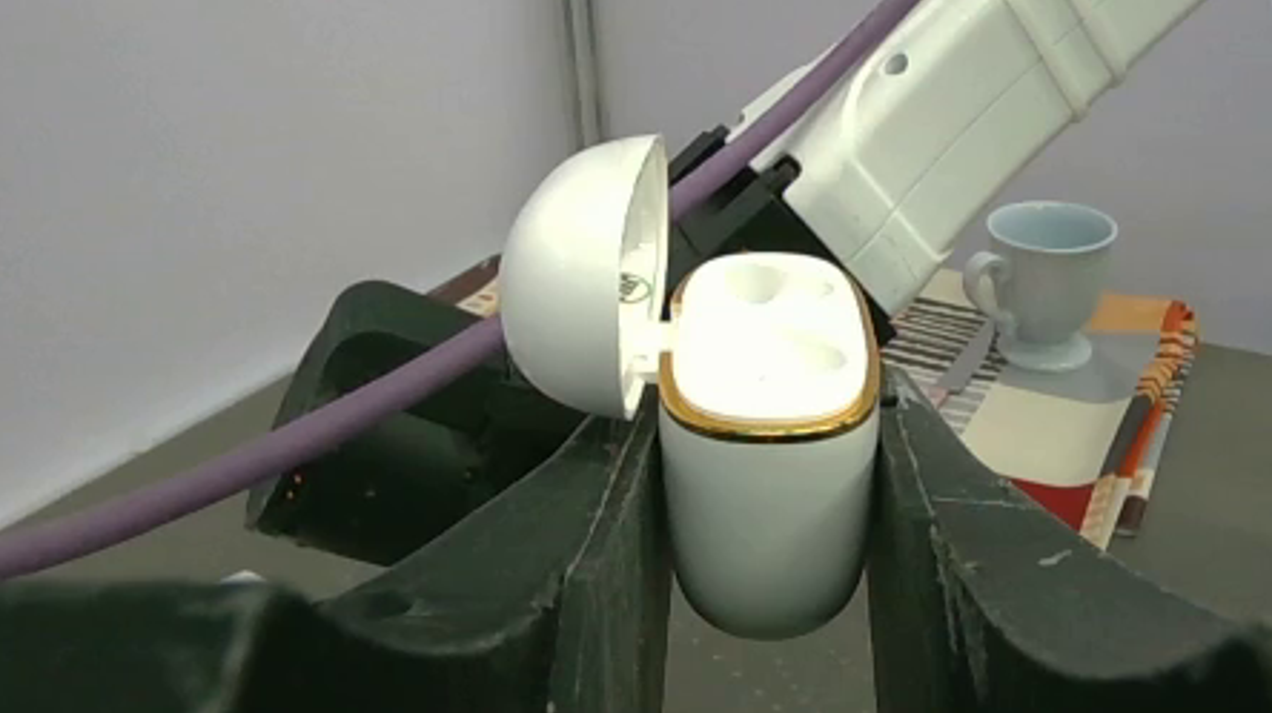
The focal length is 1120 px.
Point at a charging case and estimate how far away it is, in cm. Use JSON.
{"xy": [763, 362], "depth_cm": 11.5}
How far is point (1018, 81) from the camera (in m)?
0.30
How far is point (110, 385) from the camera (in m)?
0.71
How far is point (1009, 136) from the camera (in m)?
0.30
